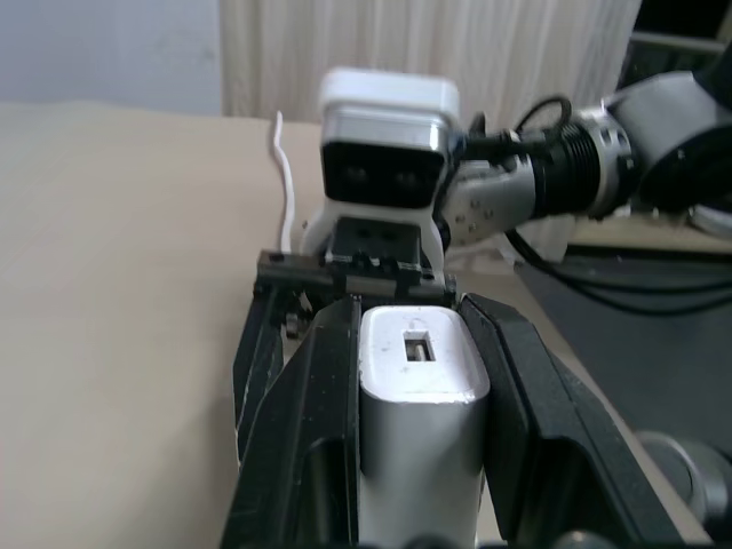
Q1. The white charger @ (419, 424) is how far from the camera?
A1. Close to 7.1 centimetres.

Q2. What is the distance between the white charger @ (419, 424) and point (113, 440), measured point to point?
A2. 13.5 centimetres

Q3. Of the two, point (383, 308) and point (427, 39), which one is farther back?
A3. Point (427, 39) is farther.

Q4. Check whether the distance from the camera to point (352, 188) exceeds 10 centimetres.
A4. Yes.

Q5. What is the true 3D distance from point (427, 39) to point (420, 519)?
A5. The distance is about 156.1 centimetres.

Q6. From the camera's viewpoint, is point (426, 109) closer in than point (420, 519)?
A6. No.

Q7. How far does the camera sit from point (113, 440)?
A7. Roughly 15.8 centimetres.

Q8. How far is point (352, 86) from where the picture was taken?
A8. It's roughly 14.7 centimetres from the lens.

